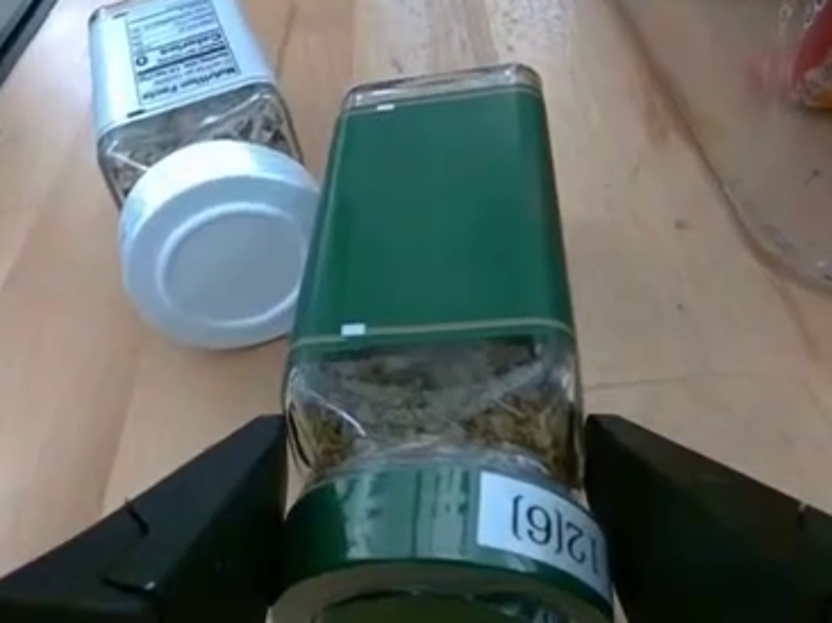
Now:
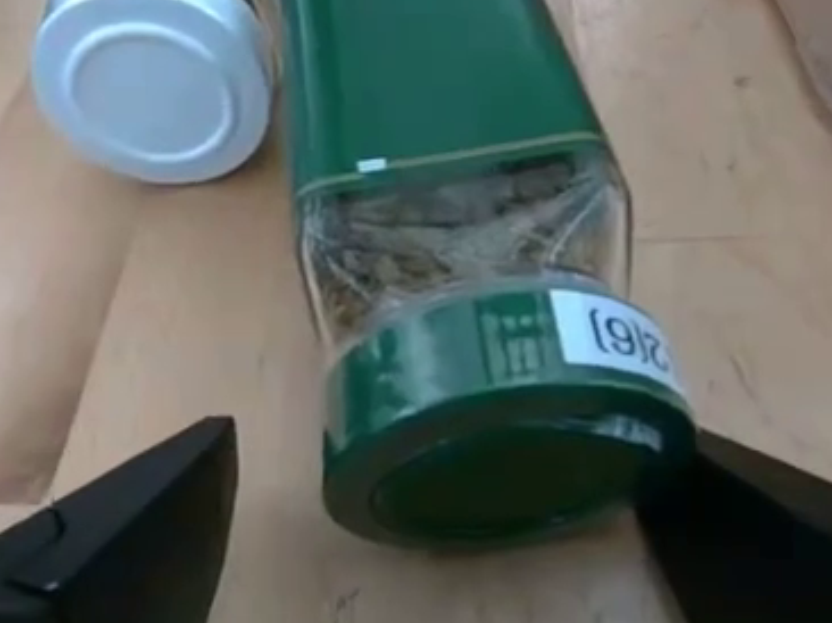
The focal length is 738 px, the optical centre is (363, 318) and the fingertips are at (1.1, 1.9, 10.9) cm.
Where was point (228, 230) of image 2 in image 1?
[261, 383]
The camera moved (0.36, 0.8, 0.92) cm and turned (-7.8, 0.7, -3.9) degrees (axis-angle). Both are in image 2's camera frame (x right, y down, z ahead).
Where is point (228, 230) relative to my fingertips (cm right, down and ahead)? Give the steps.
Match in image 1: (261, 383)
Lens distortion: small
Corrected for the turn = (261, 383) rotated by (7.8, -0.7, 3.9) degrees = (251, 275)
Shift in y = 275 − 230 = 45 px
Pixels from centre = 275 − 318 = -43 px
Depth = (focal length × move down − pixels from centre × move ahead) / shift = (738 × 0.8 − (-43) × 0.92) / 45 = (590.4 − (-39.56)) / 45 = 629.96 / 45 = 14.0 cm
Right of the camera = (x − centre x) × depth / focal length = (228 − 363) × 14.0 / 738 = -2.6 cm
Down from the camera = (y − centre y) × depth / focal length = (230 − 318) × 14.0 / 738 = -1.7 cm
From the fingertips = (right, down, depth) − fingertips = (-2.6, -1.7, 14.0) − (1.1, 1.9, 10.9) = (-3.7, -3.6, 3.1) cm
Between the fingers? no
